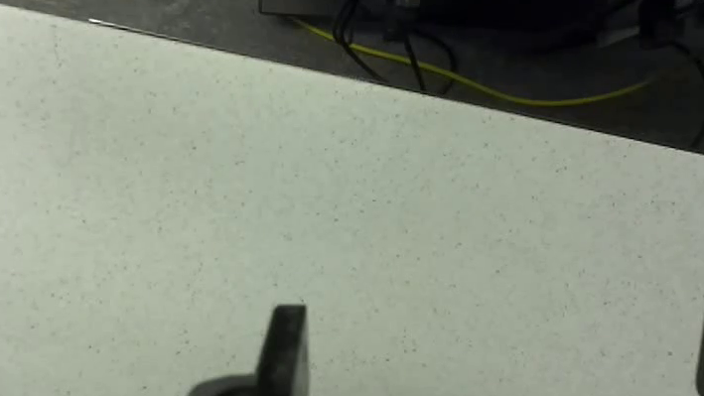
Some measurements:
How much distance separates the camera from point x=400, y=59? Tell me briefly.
Roughly 137.2 centimetres from the viewpoint.

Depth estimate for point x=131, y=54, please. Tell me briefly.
52.2 centimetres from the camera.

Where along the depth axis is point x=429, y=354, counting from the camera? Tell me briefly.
Looks like 53.4 centimetres.

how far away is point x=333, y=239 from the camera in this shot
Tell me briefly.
Roughly 53.3 centimetres from the viewpoint.

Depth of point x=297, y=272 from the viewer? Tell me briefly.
The camera is 53.5 centimetres from point x=297, y=272.

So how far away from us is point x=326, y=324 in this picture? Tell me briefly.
Close to 53.6 centimetres.

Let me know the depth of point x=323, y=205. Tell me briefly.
Roughly 53.1 centimetres from the viewpoint.

